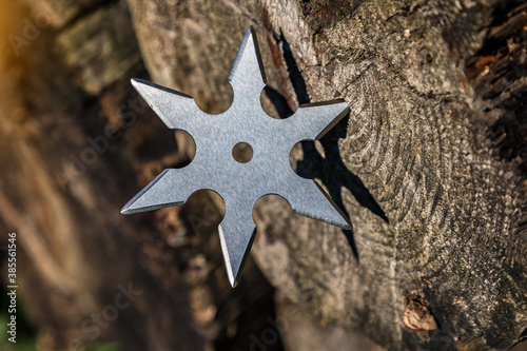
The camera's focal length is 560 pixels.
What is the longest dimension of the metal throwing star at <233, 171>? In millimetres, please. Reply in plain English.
Judging from the image, the metal throwing star at <233, 171> is about 99 millimetres long.
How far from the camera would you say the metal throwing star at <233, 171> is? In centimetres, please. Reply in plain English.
The distance from the camera to the metal throwing star at <233, 171> is 21.3 centimetres.
